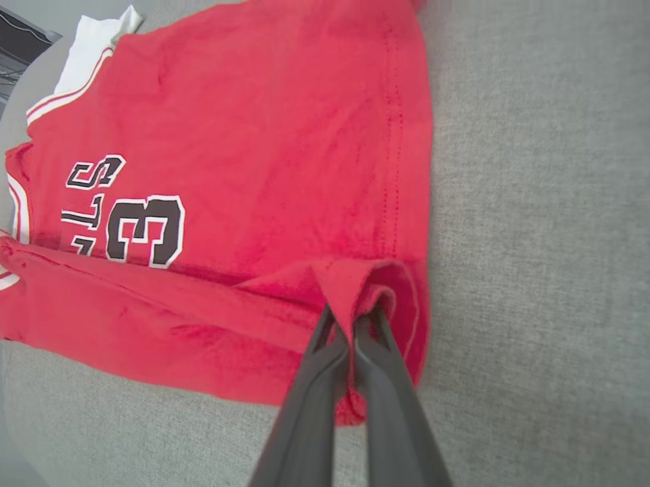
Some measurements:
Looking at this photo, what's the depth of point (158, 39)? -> 214 mm
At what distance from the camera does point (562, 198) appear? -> 102 mm
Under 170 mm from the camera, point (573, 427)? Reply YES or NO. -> YES
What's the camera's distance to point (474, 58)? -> 127 mm
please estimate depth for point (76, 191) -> 254 mm
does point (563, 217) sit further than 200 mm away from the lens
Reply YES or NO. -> NO
